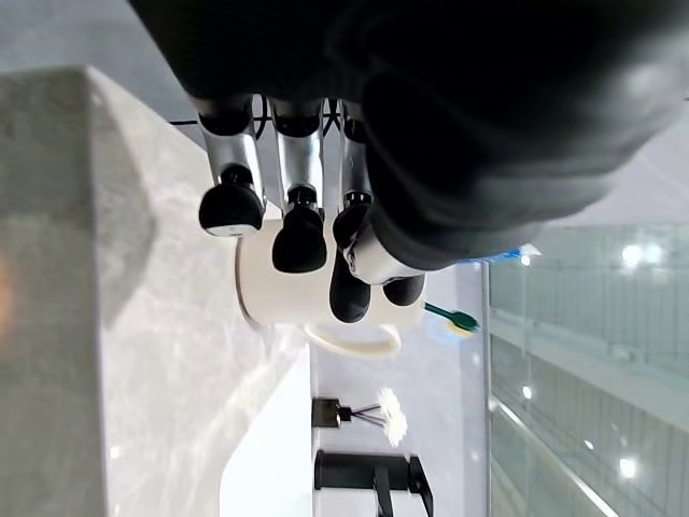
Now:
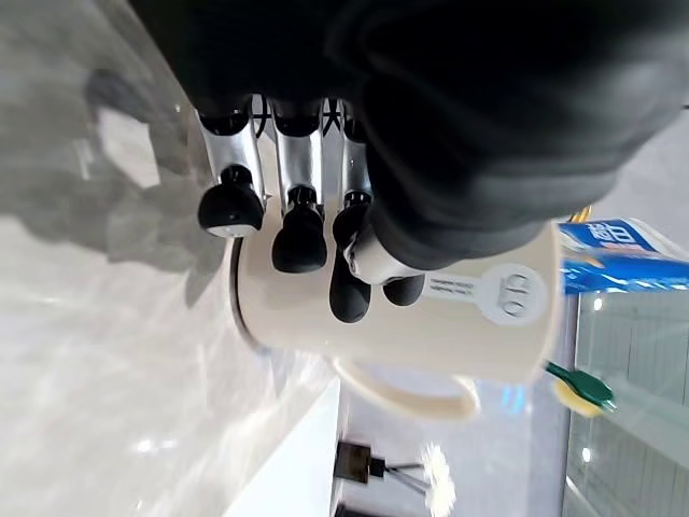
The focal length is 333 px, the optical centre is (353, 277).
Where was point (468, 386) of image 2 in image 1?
[391, 331]
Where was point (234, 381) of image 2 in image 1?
[244, 347]
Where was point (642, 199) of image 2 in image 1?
hidden
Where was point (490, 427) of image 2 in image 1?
[429, 368]
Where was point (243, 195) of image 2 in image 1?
on the gripper
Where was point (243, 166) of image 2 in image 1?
on the gripper
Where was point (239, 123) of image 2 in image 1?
on the gripper
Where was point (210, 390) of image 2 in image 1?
[235, 351]
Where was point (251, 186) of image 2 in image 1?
on the gripper
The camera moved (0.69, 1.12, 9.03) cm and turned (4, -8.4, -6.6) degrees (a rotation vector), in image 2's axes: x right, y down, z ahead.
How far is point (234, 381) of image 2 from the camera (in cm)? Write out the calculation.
Match in image 1: (244, 347)
Lens distortion: small
Corrected for the turn = (244, 347) rotated by (-4, 8.4, 6.6) degrees = (286, 358)
Disparity in x = 286 − 234 = 52 px
Pixels from centre = 286 − 353 = -67 px
Depth = (focal length × move right − pixels from centre × move ahead) ÷ disparity = (333 × 0.69 − (-67) × 9.03) ÷ 52 = (229.77 − (-605.01)) ÷ 52 = 834.78 ÷ 52 = 16.1 cm
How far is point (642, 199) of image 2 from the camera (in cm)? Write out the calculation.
Match in image 1: hidden, so can't triangulate
Depth ≈ 47.5 cm
